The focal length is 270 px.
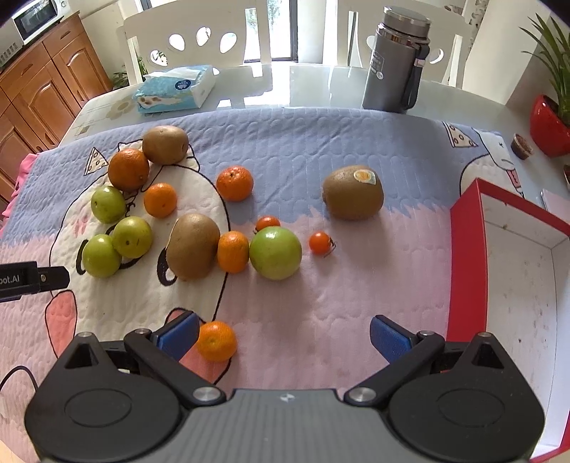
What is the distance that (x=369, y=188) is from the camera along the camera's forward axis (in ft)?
0.820

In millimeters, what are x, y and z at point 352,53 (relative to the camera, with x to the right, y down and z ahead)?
(157, -464, 479)

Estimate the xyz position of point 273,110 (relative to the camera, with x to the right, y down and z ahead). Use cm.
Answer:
(-1.8, -20.4, 34.3)

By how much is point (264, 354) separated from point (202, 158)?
253 mm

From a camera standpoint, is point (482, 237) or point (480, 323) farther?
point (482, 237)

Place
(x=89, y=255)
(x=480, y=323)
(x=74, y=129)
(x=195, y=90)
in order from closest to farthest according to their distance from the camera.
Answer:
1. (x=480, y=323)
2. (x=89, y=255)
3. (x=195, y=90)
4. (x=74, y=129)

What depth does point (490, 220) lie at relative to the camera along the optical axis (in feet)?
0.891

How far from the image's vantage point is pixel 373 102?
1.176 feet

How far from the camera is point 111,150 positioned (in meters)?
0.336

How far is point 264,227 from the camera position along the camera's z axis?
24.4 cm

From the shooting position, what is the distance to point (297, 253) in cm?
23.5

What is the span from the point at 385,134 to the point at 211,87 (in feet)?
1.074

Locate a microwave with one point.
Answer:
[36, 17]

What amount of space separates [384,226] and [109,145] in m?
0.426

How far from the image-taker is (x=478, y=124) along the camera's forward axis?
1.272 feet

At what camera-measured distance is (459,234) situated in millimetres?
254

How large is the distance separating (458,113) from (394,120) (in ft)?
0.718

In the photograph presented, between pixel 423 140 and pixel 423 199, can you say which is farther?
pixel 423 140
